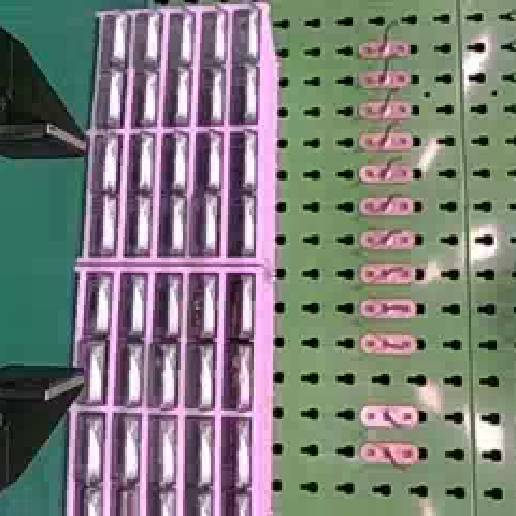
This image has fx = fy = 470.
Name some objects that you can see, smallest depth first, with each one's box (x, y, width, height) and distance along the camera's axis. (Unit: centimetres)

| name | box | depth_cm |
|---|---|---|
| pink pegboard hook | [359, 441, 62, 26] | 63.8 |
| pink pegboard hook | [361, 406, 58, 22] | 64.9 |
| pink pegboard hook | [361, 333, 58, 22] | 66.1 |
| pink pegboard hook | [361, 299, 60, 19] | 66.8 |
| pink pegboard hook | [361, 264, 56, 22] | 67.4 |
| pink pegboard hook | [359, 230, 60, 22] | 68.1 |
| pink pegboard hook | [359, 194, 56, 23] | 68.4 |
| pink pegboard hook | [359, 157, 56, 28] | 69.1 |
| pink pegboard hook | [359, 125, 56, 28] | 69.8 |
| pink pegboard hook | [359, 90, 54, 30] | 70.3 |
| pink pegboard hook | [359, 71, 52, 19] | 71.0 |
| pink pegboard hook | [359, 41, 52, 19] | 71.7 |

